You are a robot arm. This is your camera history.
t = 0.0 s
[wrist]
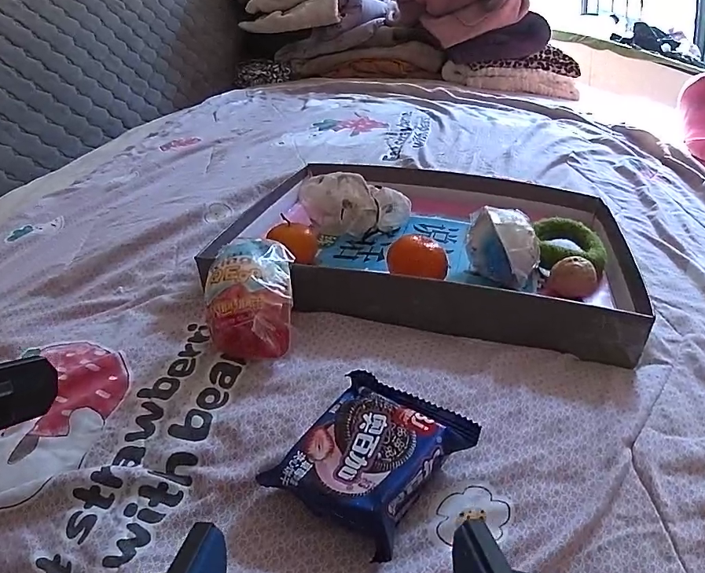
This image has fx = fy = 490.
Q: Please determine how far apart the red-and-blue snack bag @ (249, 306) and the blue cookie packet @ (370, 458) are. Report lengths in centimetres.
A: 11.3
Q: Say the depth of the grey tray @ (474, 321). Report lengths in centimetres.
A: 28.5
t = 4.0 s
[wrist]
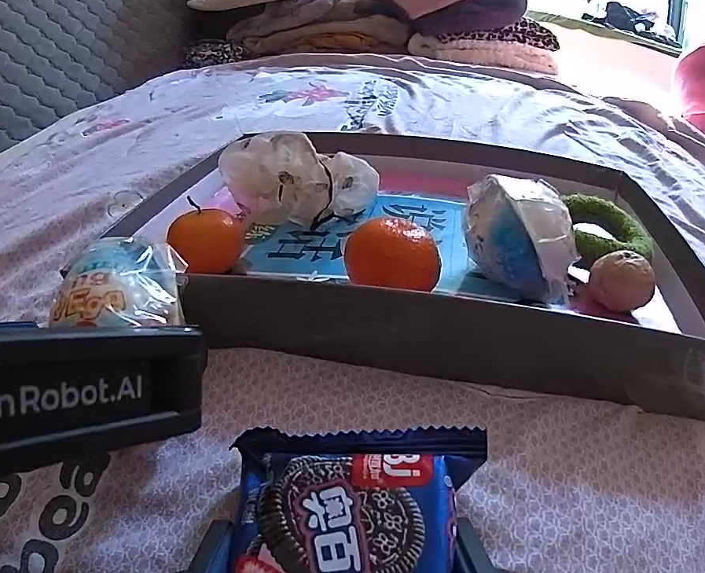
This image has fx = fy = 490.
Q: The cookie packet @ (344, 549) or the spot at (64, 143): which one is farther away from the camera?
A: spot at (64, 143)
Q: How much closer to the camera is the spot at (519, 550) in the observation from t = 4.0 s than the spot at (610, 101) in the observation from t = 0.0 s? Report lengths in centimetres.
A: 114.1
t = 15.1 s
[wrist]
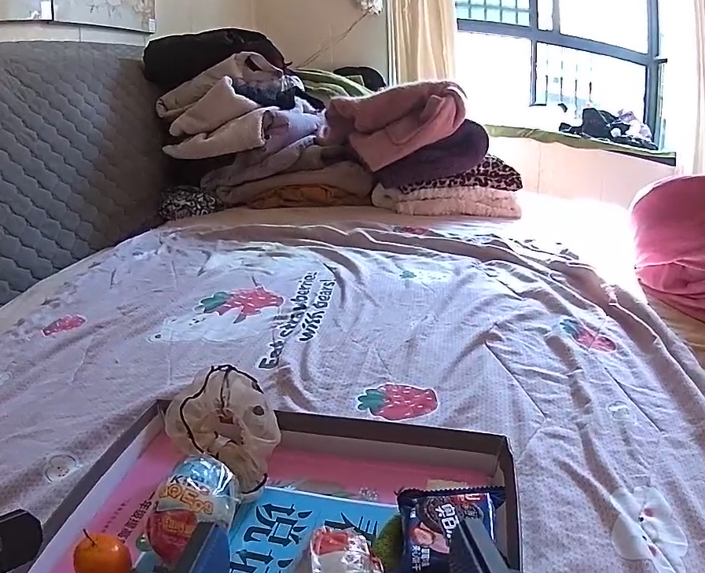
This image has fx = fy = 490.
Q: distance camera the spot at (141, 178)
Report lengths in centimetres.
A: 125.3
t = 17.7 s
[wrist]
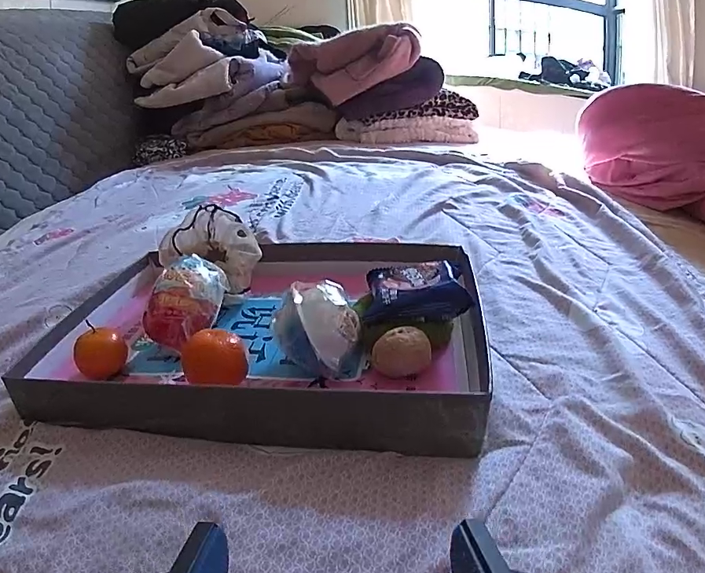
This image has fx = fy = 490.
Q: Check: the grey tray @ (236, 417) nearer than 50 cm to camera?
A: Yes.
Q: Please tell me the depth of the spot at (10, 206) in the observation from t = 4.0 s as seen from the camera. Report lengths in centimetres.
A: 37.5
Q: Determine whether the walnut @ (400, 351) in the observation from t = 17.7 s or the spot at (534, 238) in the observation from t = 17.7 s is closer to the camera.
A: walnut @ (400, 351) in the observation from t = 17.7 s
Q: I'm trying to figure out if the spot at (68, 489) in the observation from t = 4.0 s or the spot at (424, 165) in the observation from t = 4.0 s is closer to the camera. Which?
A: spot at (68, 489) in the observation from t = 4.0 s
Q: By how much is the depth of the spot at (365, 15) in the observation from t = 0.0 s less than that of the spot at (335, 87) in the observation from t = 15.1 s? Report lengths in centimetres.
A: 49.1
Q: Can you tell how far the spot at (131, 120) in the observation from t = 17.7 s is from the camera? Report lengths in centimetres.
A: 133.3
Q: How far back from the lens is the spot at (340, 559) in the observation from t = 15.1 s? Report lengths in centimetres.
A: 21.2
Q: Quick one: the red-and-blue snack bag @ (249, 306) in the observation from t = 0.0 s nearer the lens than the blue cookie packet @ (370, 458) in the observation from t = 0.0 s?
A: No.
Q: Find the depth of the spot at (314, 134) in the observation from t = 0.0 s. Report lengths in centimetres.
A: 69.8
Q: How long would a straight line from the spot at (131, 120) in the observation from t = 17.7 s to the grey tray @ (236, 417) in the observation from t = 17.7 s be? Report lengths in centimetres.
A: 139.6
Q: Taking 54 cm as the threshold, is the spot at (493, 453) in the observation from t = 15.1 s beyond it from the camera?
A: No.
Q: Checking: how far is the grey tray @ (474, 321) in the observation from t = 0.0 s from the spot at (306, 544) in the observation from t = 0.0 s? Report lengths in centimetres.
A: 16.7
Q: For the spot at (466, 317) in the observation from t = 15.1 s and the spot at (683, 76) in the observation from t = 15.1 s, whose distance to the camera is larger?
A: spot at (683, 76) in the observation from t = 15.1 s
